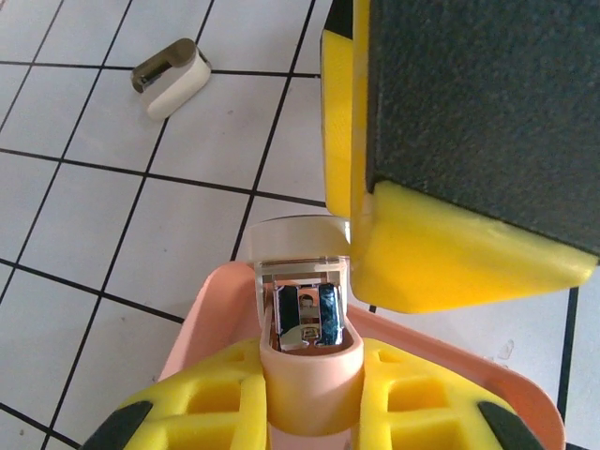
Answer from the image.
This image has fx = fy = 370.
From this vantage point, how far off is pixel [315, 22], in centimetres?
29.7 centimetres

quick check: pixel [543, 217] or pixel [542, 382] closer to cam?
Pixel [543, 217]

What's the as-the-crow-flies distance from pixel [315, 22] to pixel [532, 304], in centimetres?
25.5 centimetres

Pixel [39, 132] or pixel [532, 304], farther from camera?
Pixel [39, 132]

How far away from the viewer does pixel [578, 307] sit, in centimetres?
19.2 centimetres

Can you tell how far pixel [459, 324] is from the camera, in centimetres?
20.6 centimetres

